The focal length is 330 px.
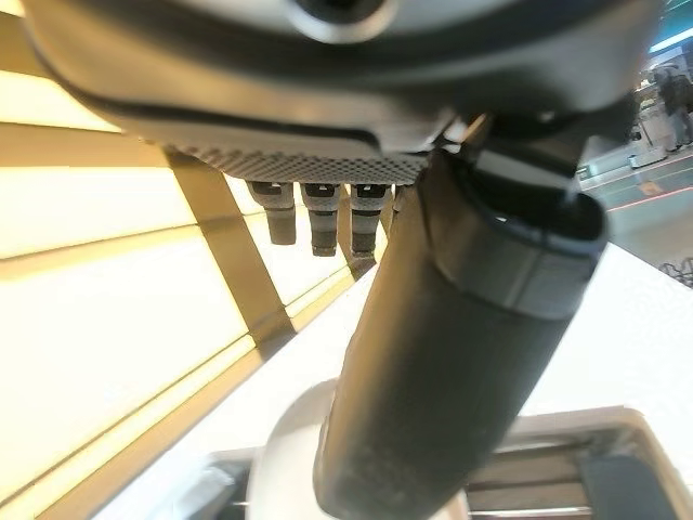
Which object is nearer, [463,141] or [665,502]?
[463,141]

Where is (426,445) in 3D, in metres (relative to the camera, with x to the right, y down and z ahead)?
(0.015, 0.040, 0.076)

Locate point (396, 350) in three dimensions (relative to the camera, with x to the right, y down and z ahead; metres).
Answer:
(0.007, 0.016, 0.068)

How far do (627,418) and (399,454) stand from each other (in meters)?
0.209

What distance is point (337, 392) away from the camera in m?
0.093

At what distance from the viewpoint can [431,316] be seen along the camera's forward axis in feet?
0.204

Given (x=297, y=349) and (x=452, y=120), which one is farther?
(x=297, y=349)

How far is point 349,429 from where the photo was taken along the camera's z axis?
0.275 ft

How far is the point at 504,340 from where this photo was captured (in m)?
0.061

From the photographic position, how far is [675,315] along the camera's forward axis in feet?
0.892

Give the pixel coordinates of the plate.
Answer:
(285, 455)

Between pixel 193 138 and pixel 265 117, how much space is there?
0.059ft

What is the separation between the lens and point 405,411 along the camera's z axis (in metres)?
0.073

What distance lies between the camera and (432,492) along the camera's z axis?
3.37 inches

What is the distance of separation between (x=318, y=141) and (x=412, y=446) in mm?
70

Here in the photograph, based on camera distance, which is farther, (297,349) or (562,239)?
(297,349)

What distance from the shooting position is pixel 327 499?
97 mm

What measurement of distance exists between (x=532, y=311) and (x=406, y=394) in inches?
1.22
